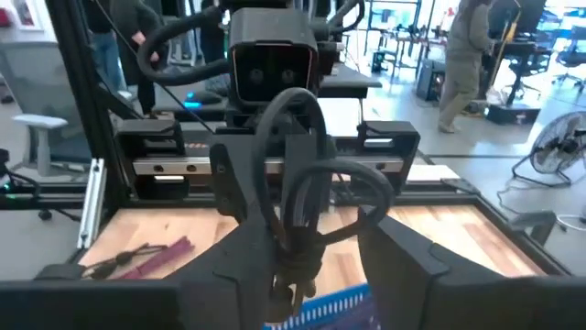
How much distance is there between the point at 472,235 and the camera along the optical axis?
1.805ft

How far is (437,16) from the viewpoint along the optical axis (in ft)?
14.413

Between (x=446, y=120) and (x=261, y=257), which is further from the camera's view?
(x=446, y=120)

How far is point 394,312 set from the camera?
0.254 ft

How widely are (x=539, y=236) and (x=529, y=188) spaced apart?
2460mm

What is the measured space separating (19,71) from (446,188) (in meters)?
2.353

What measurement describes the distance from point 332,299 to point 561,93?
5.722m

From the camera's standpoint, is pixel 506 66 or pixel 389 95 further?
pixel 389 95

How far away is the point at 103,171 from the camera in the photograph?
21.42 inches

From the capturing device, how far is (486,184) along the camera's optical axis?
252.6 centimetres

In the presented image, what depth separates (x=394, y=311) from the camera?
0.254 ft

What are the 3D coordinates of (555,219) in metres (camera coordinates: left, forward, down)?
(-0.493, 0.550, 0.098)

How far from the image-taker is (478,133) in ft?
11.851

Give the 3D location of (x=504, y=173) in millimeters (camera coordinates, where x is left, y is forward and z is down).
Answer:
(-1964, 2703, 62)

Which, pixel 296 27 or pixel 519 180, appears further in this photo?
pixel 519 180

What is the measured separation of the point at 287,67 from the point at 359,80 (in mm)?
1021

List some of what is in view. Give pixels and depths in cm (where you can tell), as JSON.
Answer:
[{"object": "blue basket", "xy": [339, 302], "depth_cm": 35.2}, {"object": "maroon-and-black cable", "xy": [162, 258]}]

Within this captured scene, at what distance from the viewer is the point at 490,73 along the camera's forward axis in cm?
407.9
